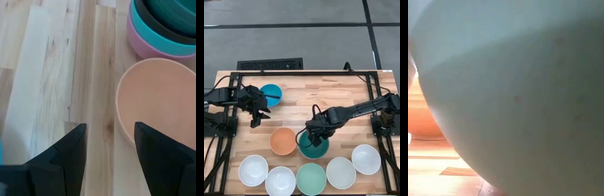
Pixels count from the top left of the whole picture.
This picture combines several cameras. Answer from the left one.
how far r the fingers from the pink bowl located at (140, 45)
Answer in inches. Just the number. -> 9.3
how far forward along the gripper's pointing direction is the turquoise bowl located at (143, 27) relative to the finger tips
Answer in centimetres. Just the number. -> 20.0
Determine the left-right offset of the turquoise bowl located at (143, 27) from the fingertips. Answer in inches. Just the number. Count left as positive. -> -2.6
